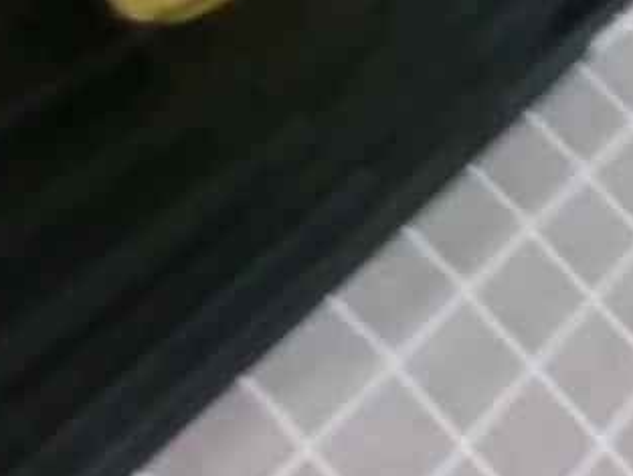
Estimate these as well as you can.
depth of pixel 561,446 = 46 cm
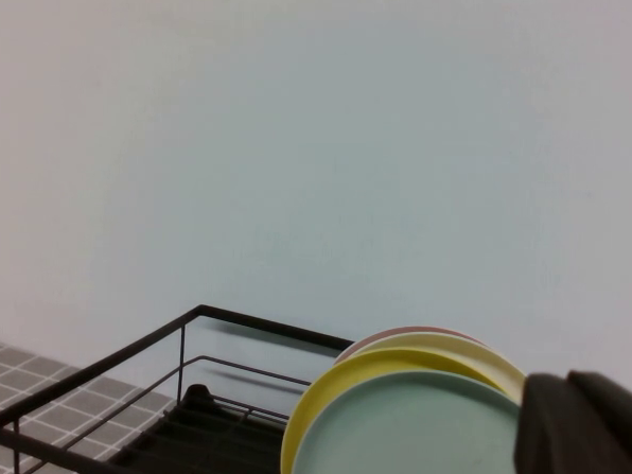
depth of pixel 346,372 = 46 cm
